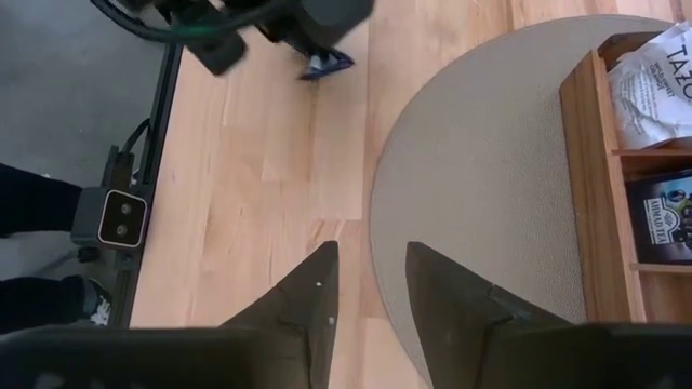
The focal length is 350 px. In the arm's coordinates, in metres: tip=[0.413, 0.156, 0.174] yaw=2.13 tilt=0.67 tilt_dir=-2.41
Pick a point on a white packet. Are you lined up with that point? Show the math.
White packet: at (650, 77)
Going straight down, the gripper lands at: (386, 287)
Error right in the picture ≈ 0.184 m
Error up in the picture ≈ 0.136 m
Picture right, in the arm's axes = (cos(yaw), sin(yaw)) = (cos(2.13), sin(2.13)) = (-0.531, 0.848)
Picture up, in the arm's axes = (-sin(yaw), cos(yaw)) = (-0.848, -0.531)
Move = error right × picture right + error up × picture up = 0.184 × (-0.531, 0.848) + 0.136 × (-0.848, -0.531) = (-0.213, 0.084) m
Target = tip + move = (0.413, 0.156) + (-0.213, 0.084) = (0.200, 0.240) m
Length of the move = √((-0.213)² + 0.084²) = 0.229 m
Lined up (within 0.02 m)? 0.229 ≥ 0.02, so no
